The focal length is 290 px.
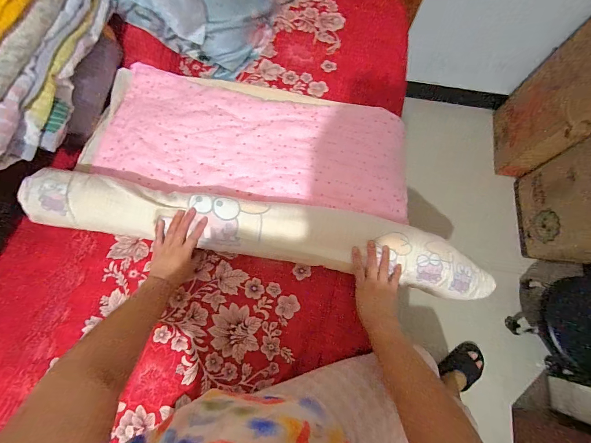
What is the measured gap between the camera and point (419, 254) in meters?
0.603

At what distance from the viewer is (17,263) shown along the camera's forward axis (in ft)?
2.039

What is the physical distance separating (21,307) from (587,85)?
65.79 inches

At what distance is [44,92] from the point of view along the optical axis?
22.51 inches

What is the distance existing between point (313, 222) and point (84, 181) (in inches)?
18.82

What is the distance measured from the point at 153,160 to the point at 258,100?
304 mm

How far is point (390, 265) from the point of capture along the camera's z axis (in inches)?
23.52

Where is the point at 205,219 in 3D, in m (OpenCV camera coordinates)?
(-0.189, -0.004, 0.610)

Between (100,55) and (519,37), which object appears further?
(519,37)

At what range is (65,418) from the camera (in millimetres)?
332

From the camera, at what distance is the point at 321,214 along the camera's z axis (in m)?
0.608

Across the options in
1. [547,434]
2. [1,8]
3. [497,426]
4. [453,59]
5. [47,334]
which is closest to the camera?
[1,8]

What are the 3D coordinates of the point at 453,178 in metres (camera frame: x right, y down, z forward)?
(0.749, -0.207, 1.372)

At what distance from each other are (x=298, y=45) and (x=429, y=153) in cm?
91.3

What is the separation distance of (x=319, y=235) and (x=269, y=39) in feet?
1.955

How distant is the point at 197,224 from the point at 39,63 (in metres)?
0.424

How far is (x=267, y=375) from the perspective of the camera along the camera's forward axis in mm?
601

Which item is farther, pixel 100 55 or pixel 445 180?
pixel 445 180

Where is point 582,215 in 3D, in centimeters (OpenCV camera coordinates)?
(91.2, -1.9, 91.8)

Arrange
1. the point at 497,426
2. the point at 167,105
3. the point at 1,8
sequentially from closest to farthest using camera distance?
the point at 1,8 < the point at 167,105 < the point at 497,426

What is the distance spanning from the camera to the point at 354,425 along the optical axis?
468 millimetres

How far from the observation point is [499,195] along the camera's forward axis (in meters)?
1.217
